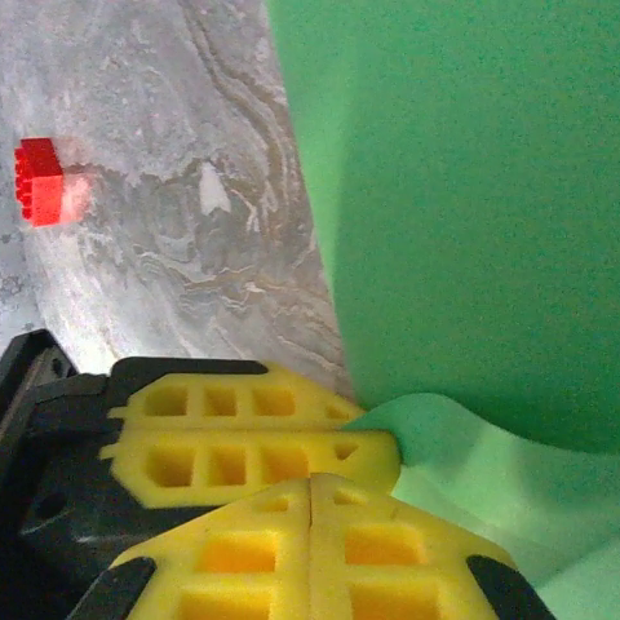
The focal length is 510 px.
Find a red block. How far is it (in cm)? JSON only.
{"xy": [38, 168], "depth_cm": 33.7}
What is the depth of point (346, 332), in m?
0.13
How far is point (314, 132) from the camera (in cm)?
12.2
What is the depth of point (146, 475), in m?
0.10
